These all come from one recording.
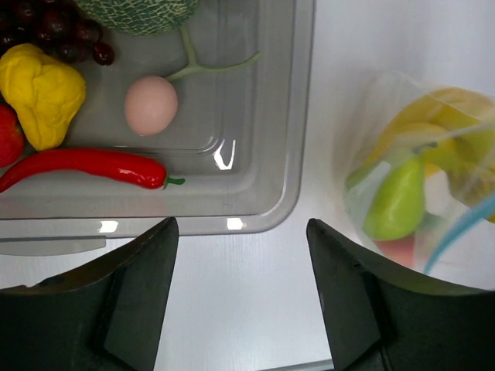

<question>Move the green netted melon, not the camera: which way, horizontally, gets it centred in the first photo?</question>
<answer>Right</answer>
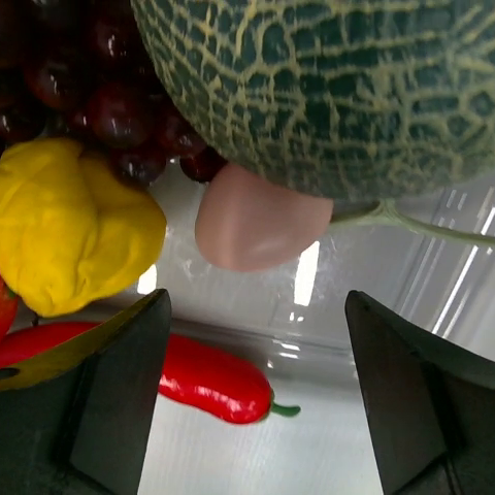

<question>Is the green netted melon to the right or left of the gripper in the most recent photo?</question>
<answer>Right</answer>
